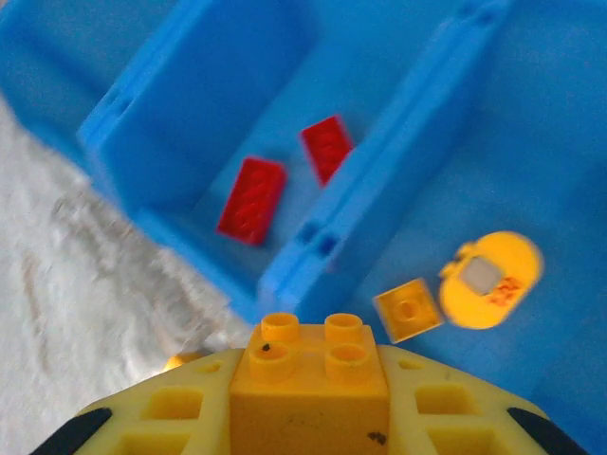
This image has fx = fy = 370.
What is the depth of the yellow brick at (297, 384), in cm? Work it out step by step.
Actual size: about 3.0 cm
Endpoints: (231, 384), (386, 384)
Apparent size = 386 - 231 = 155 px
Depth = focal length * actual size / apparent size = 370 * 3.0 / 155 = 7.2 cm
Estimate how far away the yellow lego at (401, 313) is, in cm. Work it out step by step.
Actual size: about 3.5 cm
Endpoints: (383, 322), (433, 299)
Apparent size = sqrt((433 - 383)^2 + (322 - 299)^2) = 55 px
Depth = focal length * actual size / apparent size = 370 * 3.5 / 55 = 23.5 cm
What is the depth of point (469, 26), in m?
0.18
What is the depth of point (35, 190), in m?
0.38
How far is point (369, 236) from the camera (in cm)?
20.4
